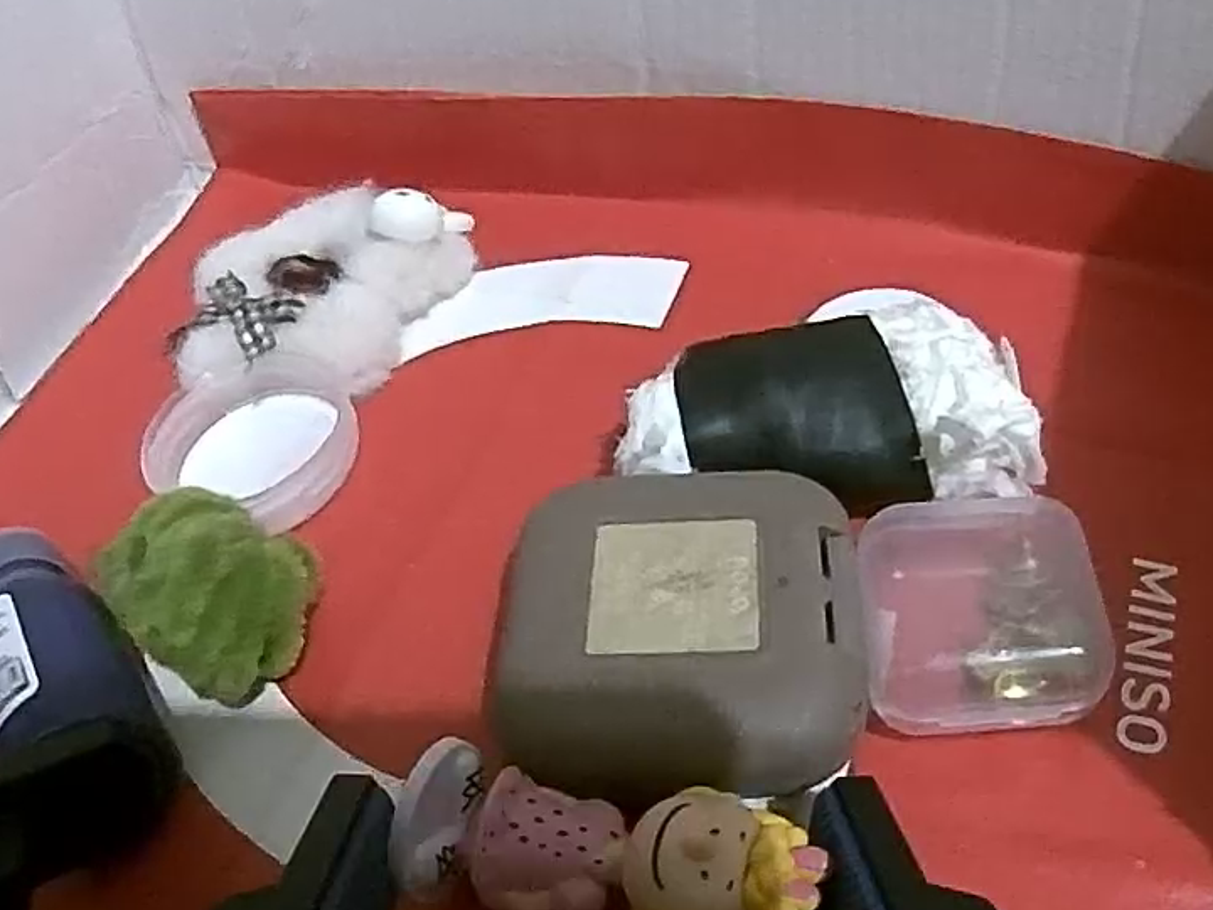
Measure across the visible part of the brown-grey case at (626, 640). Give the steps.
Physical span ≈ 4.7 cm
Edge pixels: (496, 646), (861, 630)
Apparent span = √((861 - 496)² + (646 - 630)²) = 365 px
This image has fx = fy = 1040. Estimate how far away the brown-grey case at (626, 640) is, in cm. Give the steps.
Distance = focal length · physical span / apparent span = 1040 · 4.7 / 365 = 13.4 cm
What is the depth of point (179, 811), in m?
0.14
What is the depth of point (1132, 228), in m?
0.17
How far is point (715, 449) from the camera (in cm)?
15.2
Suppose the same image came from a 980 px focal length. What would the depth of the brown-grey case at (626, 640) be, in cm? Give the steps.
Distance = focal length · physical span / apparent span = 980 · 4.7 / 365 = 12.6 cm
